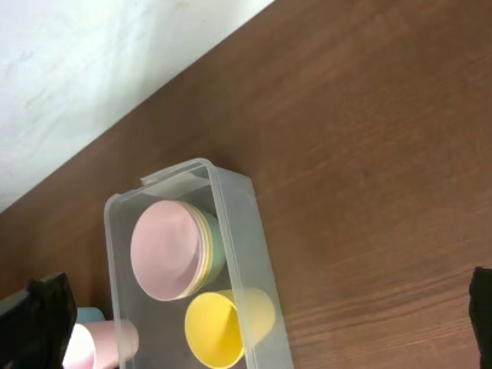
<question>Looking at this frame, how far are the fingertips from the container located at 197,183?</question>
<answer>41.1 cm.</answer>
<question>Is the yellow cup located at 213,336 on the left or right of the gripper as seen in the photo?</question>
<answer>Left.</answer>
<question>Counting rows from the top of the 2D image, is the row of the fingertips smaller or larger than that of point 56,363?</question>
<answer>Smaller.</answer>
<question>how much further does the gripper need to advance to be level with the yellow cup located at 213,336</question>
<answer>22.0 cm.</answer>
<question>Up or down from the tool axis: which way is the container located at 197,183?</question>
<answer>Down.</answer>
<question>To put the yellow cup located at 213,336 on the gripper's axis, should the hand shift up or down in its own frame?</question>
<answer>Down.</answer>
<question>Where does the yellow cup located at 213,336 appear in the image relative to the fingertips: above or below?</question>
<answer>Below.</answer>
